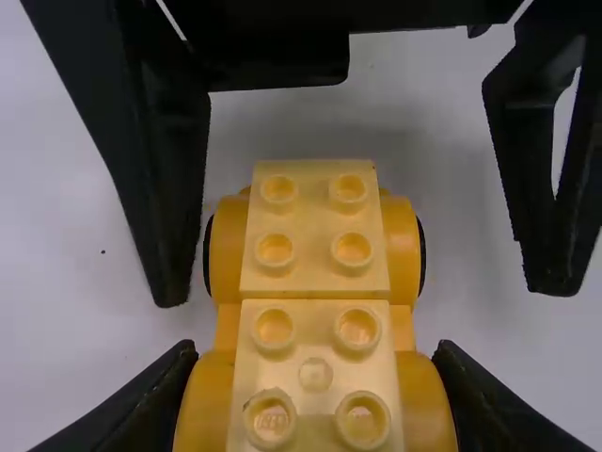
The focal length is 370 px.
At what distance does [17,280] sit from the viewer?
121 millimetres

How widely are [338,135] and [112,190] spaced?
94 mm

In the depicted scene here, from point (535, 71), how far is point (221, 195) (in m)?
0.109

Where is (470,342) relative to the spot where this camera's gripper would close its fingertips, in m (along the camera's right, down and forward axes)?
(0.049, 0.000, 0.017)

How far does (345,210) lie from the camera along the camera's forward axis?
3.30 inches

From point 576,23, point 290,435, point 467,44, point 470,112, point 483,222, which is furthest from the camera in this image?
point 467,44

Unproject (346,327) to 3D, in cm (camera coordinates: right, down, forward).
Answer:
(0.7, 1.9, 7.3)

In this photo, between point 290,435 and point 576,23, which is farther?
point 576,23

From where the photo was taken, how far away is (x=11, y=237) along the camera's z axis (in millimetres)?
130

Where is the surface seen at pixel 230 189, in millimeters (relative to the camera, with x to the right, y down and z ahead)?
(-30, -15, 142)

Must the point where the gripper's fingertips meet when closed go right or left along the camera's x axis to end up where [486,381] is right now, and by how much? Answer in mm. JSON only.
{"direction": "right", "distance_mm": 34}

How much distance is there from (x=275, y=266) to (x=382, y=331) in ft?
0.082

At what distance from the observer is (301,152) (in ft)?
0.503

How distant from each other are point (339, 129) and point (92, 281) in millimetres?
112

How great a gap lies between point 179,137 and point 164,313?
0.055m

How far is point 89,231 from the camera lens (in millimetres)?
131

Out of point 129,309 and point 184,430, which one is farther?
point 129,309

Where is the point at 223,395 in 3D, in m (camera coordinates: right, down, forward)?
(-0.016, 0.031, 0.069)

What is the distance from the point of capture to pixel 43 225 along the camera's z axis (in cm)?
13.3

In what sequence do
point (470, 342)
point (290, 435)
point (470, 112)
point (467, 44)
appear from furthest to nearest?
point (467, 44) > point (470, 112) > point (470, 342) > point (290, 435)

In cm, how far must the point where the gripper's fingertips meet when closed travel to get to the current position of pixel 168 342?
4.6

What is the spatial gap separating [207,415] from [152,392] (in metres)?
0.011

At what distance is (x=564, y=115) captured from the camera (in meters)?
0.161

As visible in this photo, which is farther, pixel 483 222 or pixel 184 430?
pixel 483 222

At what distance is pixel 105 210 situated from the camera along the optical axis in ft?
0.448

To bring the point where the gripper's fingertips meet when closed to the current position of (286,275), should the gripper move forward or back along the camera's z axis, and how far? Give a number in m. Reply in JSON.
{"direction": "back", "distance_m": 0.017}

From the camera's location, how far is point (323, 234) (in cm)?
8.2
